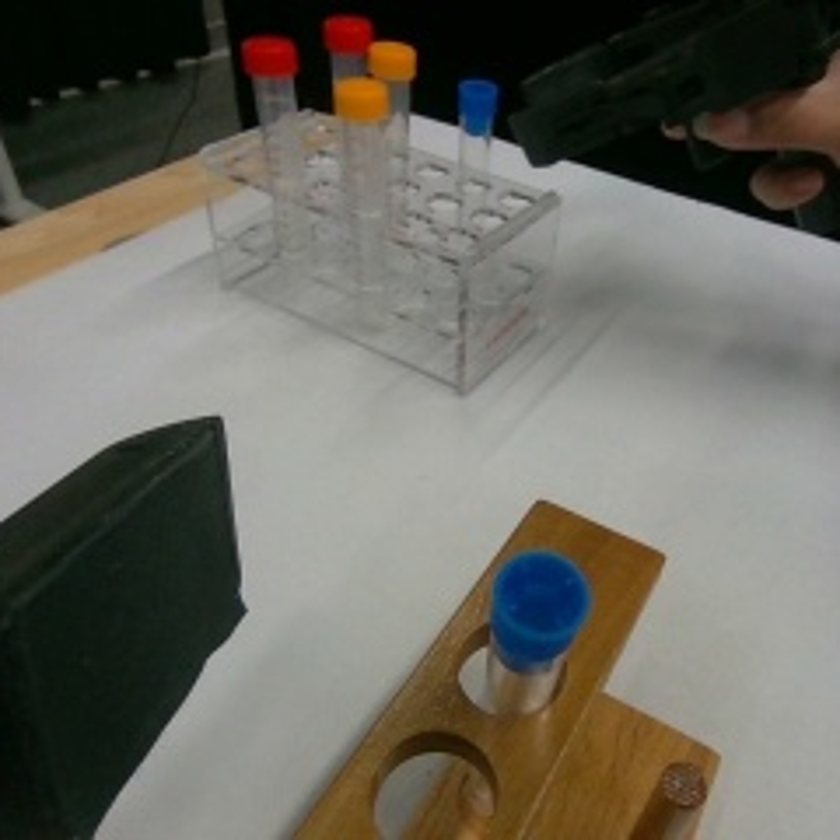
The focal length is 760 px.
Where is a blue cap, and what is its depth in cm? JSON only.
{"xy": [540, 586], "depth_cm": 12.8}
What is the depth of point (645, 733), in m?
0.222
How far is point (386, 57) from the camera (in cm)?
34.1
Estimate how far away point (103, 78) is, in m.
2.226
